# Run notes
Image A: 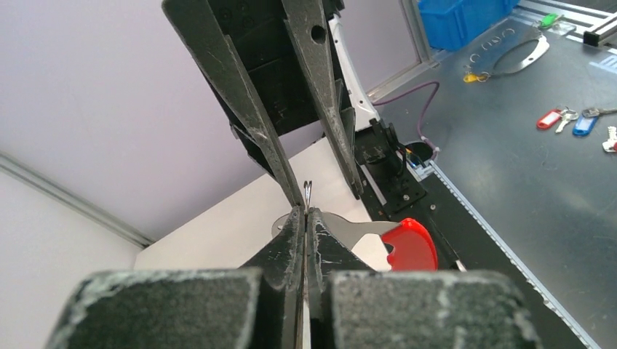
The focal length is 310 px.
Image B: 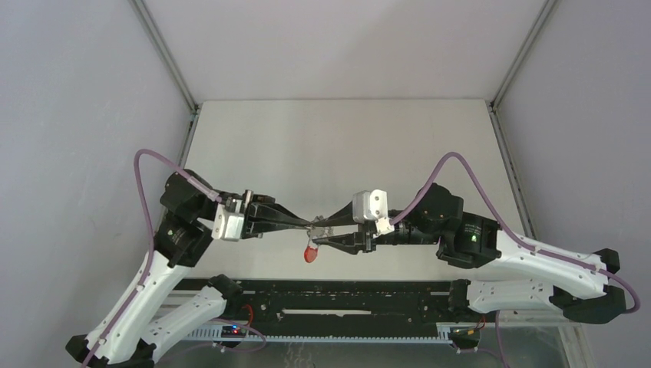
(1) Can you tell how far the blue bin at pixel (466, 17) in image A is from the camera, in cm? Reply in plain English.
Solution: The blue bin at pixel (466, 17) in image A sits 75.1 cm from the camera.
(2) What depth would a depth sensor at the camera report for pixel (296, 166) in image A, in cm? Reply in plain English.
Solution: Pixel (296, 166) in image A sits 84.6 cm from the camera.
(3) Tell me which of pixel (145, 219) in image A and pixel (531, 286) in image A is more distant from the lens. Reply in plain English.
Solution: In terms of distance to the camera, between pixel (145, 219) in image A and pixel (531, 286) in image A the larger belongs to pixel (145, 219) in image A.
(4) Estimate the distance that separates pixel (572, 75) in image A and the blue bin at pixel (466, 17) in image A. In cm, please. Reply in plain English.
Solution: Straight-line distance, pixel (572, 75) in image A to the blue bin at pixel (466, 17) in image A: 28.3 cm.
